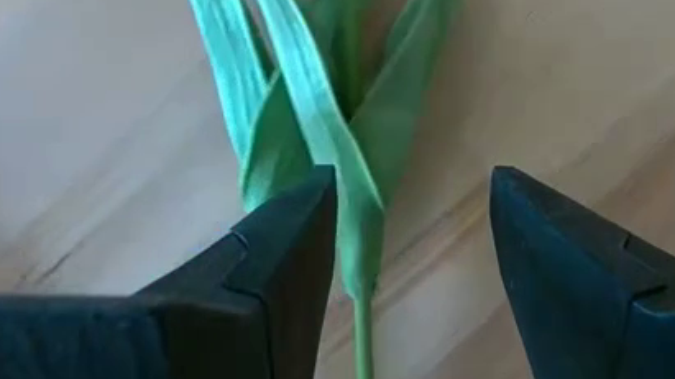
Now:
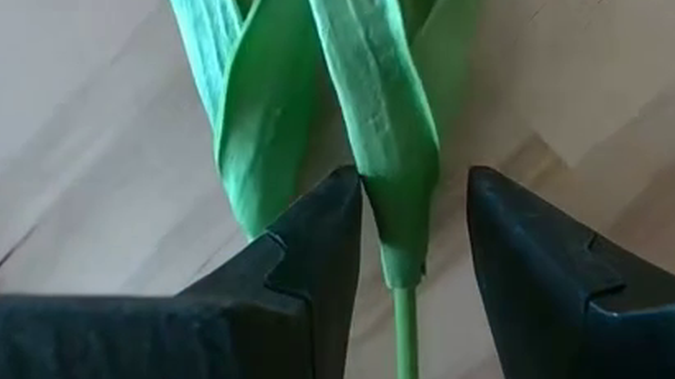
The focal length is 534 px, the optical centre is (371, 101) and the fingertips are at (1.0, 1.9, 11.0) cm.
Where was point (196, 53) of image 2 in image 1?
[229, 106]
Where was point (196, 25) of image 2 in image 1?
[230, 84]
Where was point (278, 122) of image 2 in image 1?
[293, 162]
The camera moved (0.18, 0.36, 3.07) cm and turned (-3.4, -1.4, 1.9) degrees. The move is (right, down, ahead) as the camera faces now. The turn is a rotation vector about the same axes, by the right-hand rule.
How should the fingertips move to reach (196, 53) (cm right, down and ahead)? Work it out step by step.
Same point in image 1: (229, 106)
Lens distortion: small
Corrected for the turn = (229, 106) rotated by (3.4, 1.4, -1.9) degrees = (242, 79)
Shift in x = 242 - 196 = 46 px
Pixels from centre = 242 - 371 = -129 px
Depth = (focal length * move right - pixels from centre * move ahead) / shift = (534 * 0.18 - (-129) * 3.07) / 46 = (96.12 - (-396.03)) / 46 = 492.15 / 46 = 10.7 cm
Right of the camera = (x - centre x) * depth / focal length = (196 - 371) * 10.7 / 534 = -3.5 cm
Down from the camera = (y - centre y) * depth / focal length = (53 - 101) * 10.7 / 534 = -1.0 cm
Offset = (right, down, depth) - fingertips = (-3.5, -1.0, 10.7) - (1.0, 1.9, 11.0) = (-4.5, -2.9, -0.3) cm
If I closed now, would that point be between the fingertips? no
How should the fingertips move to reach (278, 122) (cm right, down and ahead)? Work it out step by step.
Same point in image 1: (293, 162)
Lens distortion: small
Corrected for the turn = (293, 162) rotated by (3.4, 1.4, -1.9) degrees = (308, 132)
Shift in x = 308 - 278 = 30 px
Pixels from centre = 308 - 371 = -63 px
Depth = (focal length * move right - pixels from centre * move ahead) / shift = (534 * 0.18 - (-63) * 3.07) / 30 = (96.12 - (-193.41)) / 30 = 289.53 / 30 = 9.7 cm
Right of the camera = (x - centre x) * depth / focal length = (278 - 371) * 9.7 / 534 = -1.7 cm
Down from the camera = (y - centre y) * depth / focal length = (122 - 101) * 9.7 / 534 = 0.4 cm
Offset = (right, down, depth) - fingertips = (-1.7, 0.4, 9.7) - (1.0, 1.9, 11.0) = (-2.7, -1.5, -1.3) cm
If I closed now, would that point be between the fingertips? no
